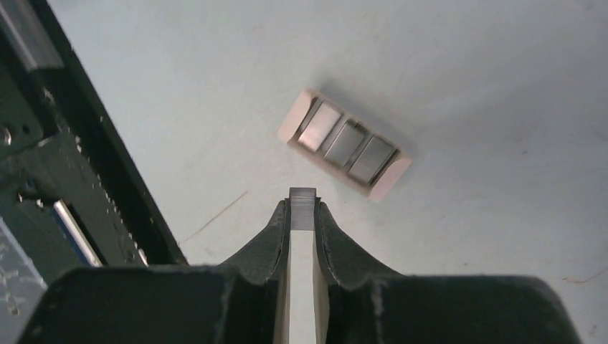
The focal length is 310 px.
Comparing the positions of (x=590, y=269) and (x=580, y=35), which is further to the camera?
(x=590, y=269)

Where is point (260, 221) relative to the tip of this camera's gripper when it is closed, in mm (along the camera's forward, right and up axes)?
(55, -29, -16)

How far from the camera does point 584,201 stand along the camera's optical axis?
6.07 inches

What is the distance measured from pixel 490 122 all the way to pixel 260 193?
134mm

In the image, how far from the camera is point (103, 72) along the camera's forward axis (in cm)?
19.4

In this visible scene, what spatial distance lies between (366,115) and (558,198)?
107 millimetres

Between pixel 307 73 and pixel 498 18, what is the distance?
0.091 m

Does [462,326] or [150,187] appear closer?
[462,326]

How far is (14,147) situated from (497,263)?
330 mm

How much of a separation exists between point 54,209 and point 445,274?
0.292 meters

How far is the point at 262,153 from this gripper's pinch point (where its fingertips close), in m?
0.054

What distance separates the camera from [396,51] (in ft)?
0.497

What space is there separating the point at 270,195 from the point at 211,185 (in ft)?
0.136

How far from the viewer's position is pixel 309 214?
0.123 m

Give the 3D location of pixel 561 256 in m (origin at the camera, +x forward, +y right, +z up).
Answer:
(0.166, 0.138, -0.046)

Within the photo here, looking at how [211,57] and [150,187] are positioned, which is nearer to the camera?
[211,57]

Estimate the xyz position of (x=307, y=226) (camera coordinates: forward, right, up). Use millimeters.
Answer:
(119, 0, -21)

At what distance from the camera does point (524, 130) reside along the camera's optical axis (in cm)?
15.0

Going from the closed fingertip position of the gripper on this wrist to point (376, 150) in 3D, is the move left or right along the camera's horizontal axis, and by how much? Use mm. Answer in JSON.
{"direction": "right", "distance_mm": 39}

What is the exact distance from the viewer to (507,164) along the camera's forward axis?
157 mm

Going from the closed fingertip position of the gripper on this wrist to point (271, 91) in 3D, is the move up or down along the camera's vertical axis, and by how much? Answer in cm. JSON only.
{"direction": "up", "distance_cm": 6.2}

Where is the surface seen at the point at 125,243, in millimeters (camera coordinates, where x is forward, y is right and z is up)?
(239, -141, -56)

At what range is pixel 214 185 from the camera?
8.00 inches

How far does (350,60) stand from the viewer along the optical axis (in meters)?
0.158

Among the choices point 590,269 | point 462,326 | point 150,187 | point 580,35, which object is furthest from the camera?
point 150,187

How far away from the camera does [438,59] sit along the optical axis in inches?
5.84

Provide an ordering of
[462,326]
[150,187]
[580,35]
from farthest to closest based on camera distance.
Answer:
1. [150,187]
2. [580,35]
3. [462,326]
